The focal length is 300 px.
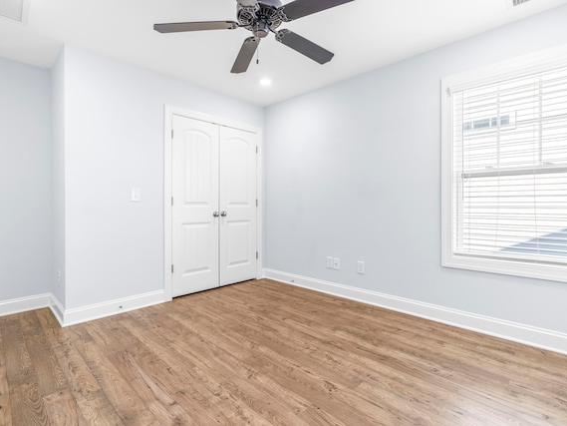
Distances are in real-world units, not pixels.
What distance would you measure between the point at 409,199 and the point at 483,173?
674 mm

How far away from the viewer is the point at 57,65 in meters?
3.05

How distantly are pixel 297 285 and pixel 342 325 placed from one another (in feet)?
4.59

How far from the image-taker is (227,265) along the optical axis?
411 centimetres

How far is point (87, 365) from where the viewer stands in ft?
6.78

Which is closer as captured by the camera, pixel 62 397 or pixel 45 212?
pixel 62 397

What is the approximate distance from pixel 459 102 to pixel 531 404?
234 cm

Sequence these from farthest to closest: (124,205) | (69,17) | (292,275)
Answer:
(292,275)
(124,205)
(69,17)

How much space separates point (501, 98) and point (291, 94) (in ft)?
7.91

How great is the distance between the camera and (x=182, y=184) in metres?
3.62

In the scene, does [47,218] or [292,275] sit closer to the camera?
[47,218]

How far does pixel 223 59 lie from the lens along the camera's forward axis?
10.1 feet

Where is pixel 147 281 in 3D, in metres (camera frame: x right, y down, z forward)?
(-1.50, 0.76, 3.31)

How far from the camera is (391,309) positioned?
3123 mm

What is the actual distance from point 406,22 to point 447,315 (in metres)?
2.58

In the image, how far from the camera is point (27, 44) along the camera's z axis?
2.79 metres

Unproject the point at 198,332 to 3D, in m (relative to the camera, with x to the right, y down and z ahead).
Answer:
(-0.73, 1.04, 2.59)

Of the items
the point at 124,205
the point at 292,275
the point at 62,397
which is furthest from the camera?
the point at 292,275

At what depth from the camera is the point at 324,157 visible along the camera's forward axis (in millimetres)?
3796

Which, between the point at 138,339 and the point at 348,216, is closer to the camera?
the point at 138,339

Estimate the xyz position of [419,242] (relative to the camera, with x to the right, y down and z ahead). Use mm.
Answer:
(1353, 298, 2963)

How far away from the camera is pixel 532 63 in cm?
232

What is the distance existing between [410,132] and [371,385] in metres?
2.34
